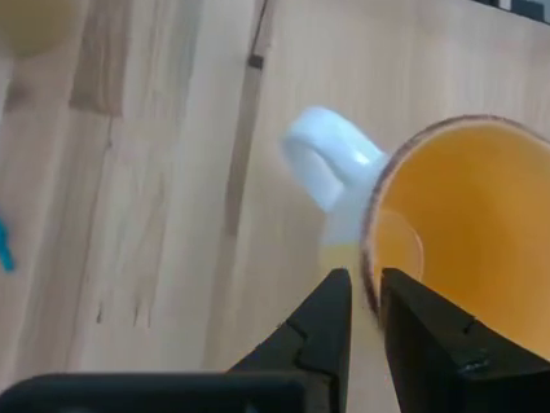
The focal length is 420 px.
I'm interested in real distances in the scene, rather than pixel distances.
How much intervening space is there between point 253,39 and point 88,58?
13.6 cm

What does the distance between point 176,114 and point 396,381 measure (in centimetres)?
31.5

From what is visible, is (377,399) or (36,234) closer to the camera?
(377,399)

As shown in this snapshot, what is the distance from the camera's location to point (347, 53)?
227 mm

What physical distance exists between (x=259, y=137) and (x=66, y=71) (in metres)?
0.22

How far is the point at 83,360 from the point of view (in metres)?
0.33

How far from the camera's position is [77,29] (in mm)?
359

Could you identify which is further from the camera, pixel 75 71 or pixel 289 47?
pixel 75 71

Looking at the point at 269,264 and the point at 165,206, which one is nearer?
the point at 269,264

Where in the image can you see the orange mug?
(491, 236)

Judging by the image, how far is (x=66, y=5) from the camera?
361mm

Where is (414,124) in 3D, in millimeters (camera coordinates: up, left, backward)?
(45, -78, -227)

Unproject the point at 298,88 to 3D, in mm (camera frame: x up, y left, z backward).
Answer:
(62, -13, -220)

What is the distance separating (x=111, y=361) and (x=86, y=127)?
0.18 metres

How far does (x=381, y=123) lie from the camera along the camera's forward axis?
0.734 ft

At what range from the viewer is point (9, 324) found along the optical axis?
322mm

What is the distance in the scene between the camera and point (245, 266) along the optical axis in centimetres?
20.5

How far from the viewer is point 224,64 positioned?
0.37 meters
